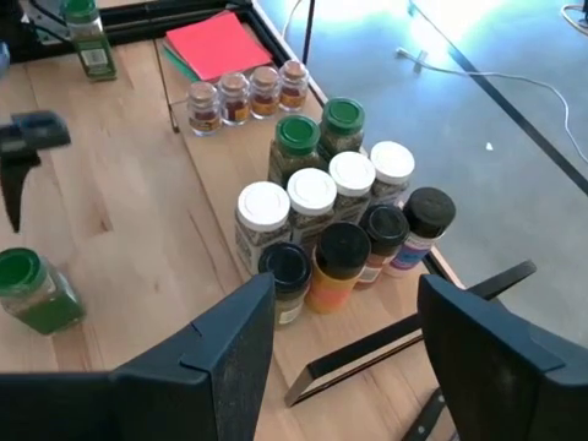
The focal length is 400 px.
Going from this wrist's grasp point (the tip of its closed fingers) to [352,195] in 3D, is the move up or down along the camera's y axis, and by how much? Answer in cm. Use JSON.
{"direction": "up", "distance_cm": 4.2}

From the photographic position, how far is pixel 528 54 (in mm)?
2192

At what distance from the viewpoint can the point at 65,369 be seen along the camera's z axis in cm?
40.0

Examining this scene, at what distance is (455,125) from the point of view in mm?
1822

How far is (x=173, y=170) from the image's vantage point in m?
0.54

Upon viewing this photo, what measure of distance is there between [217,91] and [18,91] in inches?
12.35

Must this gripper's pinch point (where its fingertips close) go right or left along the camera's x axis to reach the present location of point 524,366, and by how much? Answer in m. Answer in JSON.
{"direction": "right", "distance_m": 0.020}

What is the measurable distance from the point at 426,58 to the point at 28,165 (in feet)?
7.02

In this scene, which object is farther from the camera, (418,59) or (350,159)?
(418,59)

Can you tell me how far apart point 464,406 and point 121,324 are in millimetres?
418

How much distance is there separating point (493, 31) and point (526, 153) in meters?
0.97

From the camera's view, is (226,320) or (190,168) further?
(190,168)

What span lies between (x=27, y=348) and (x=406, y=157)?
1.392 feet

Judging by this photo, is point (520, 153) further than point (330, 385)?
Yes

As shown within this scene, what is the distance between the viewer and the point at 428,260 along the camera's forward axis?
48.9 cm

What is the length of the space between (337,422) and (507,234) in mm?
1380

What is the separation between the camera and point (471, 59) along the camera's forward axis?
211.0 cm

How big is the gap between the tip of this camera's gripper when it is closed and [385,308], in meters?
0.33

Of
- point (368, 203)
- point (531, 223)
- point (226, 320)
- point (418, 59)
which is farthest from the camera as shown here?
point (418, 59)

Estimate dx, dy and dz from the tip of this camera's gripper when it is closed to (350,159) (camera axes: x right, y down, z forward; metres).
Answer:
(0.039, -0.077, 0.268)

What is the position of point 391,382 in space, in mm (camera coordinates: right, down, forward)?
(105, 175, 422)

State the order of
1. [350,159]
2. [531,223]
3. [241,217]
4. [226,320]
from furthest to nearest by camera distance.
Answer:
[531,223] → [350,159] → [241,217] → [226,320]

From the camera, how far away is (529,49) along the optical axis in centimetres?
222.3

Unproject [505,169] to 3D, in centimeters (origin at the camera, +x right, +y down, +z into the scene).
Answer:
(93.2, -22.4, 170.1)

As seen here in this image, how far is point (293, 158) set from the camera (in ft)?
1.30

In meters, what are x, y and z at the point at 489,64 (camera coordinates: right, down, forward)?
(1.066, -0.851, 2.105)

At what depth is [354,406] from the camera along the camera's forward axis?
40.7 centimetres
